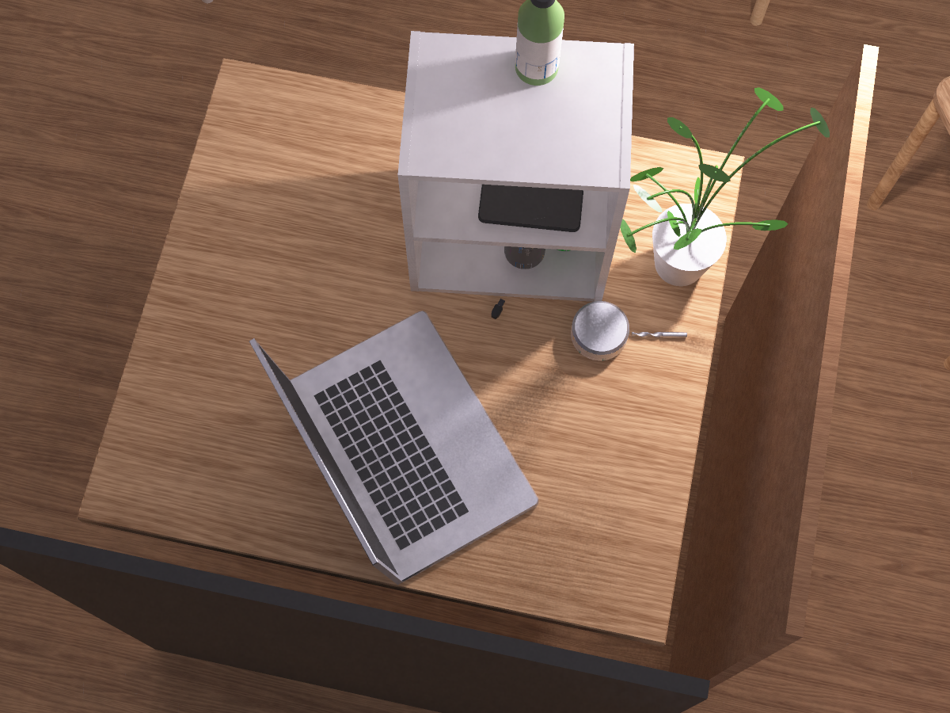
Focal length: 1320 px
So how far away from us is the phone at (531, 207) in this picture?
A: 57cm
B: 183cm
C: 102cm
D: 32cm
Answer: B
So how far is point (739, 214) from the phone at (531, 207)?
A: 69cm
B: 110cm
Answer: B
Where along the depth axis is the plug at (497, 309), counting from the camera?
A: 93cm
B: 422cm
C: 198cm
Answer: C
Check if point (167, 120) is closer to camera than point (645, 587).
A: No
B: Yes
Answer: A
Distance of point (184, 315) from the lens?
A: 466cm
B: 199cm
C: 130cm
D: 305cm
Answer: B
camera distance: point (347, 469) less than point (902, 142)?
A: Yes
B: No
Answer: A
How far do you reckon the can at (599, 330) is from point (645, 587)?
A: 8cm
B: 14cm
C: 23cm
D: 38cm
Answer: D
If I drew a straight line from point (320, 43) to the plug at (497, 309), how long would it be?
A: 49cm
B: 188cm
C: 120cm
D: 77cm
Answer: C
